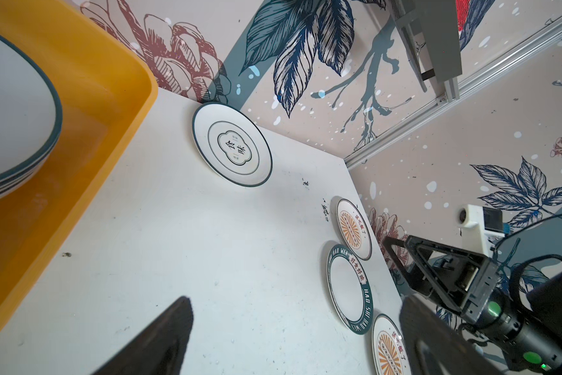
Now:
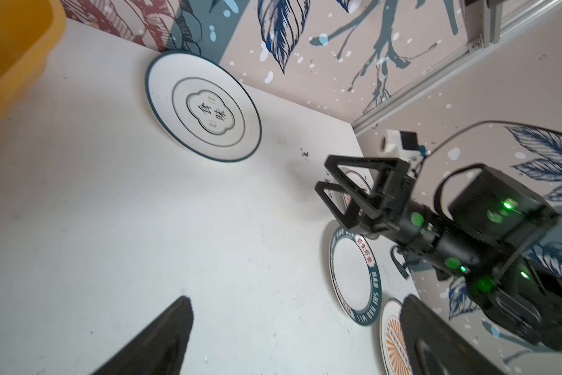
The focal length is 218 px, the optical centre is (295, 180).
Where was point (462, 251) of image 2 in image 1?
moved
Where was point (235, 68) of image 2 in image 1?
[251, 114]
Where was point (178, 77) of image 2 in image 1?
[213, 120]
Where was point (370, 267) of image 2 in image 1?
[363, 284]
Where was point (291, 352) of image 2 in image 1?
[296, 347]
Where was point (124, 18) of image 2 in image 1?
[177, 79]
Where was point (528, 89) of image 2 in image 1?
[485, 135]
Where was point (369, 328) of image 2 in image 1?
[363, 337]
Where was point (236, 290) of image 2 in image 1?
[254, 289]
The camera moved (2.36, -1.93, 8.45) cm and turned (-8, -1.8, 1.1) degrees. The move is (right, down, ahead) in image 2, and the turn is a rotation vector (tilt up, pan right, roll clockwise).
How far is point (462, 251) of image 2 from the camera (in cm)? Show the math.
Match in image 1: it moved, so can't triangulate
Depth: about 25.0 cm
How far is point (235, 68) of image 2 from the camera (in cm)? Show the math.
Match in image 1: (251, 114)
Lens distortion: small, but non-square pixels can throw off triangulation
Depth: about 42.5 cm
